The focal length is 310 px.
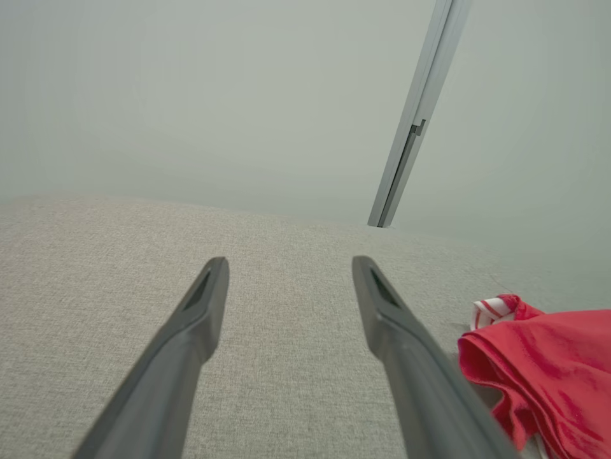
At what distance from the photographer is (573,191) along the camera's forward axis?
0.71m

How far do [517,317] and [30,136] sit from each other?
2.590ft

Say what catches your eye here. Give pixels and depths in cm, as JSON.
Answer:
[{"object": "garment", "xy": [584, 363], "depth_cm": 23.2}]

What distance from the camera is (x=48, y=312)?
241 mm

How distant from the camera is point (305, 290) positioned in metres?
0.31

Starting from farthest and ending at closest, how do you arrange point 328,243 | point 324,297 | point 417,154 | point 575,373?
point 417,154 > point 328,243 > point 324,297 > point 575,373

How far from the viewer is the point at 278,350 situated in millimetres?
245

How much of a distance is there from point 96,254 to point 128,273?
5.2 centimetres

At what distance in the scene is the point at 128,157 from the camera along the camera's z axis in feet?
1.97

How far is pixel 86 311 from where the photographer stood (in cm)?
24.7

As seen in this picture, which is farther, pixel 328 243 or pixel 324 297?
pixel 328 243

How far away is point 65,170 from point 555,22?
931 mm

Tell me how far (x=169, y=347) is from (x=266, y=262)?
27.5cm

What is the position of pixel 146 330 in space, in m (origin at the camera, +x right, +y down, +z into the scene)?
(-0.122, 0.078, 0.240)

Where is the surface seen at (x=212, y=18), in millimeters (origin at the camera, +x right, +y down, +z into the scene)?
(-144, -328, 476)

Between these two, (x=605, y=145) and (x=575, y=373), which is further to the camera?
(x=605, y=145)

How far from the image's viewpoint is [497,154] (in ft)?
2.12

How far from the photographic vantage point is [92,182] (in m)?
0.62
